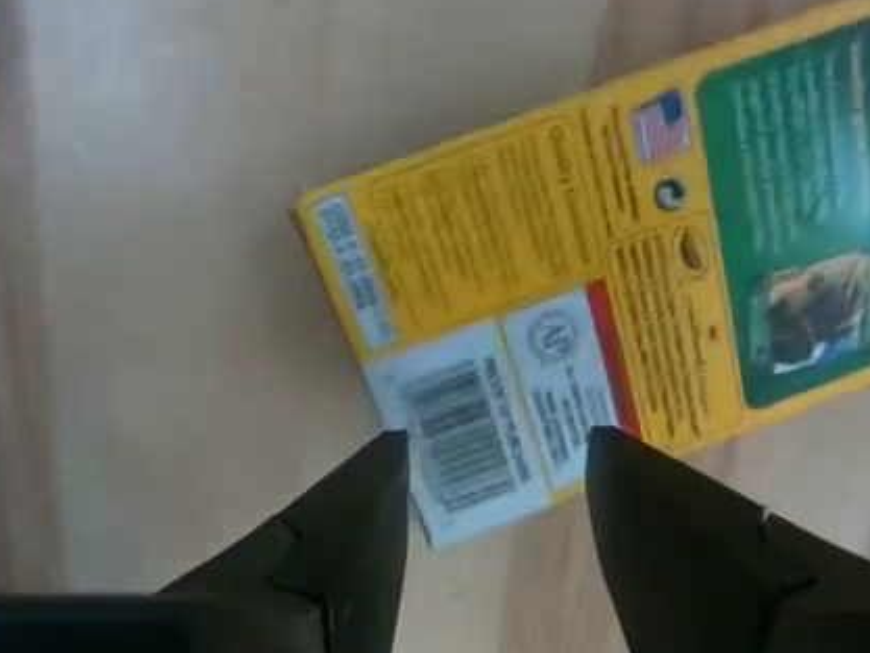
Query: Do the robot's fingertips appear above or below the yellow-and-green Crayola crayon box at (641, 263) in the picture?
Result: The robot's fingertips appear below the yellow-and-green Crayola crayon box at (641, 263) in the picture.
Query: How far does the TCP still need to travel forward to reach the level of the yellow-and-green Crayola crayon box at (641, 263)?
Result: 14 mm more.
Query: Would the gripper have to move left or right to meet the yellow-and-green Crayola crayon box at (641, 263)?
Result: It's right for the yellow-and-green Crayola crayon box at (641, 263).
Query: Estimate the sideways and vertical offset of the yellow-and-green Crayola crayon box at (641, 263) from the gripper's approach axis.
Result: Aligning the claw with the yellow-and-green Crayola crayon box at (641, 263) in the gripper's frame takes 23 mm right and 29 mm up.
